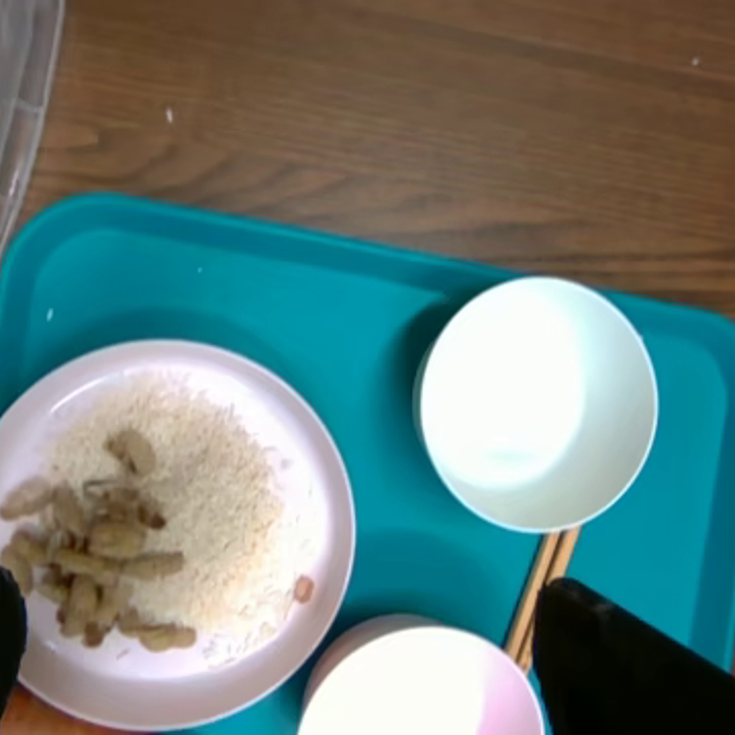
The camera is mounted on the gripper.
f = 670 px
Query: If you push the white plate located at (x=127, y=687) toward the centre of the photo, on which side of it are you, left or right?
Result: left
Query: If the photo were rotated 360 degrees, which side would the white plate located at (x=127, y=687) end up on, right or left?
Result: left
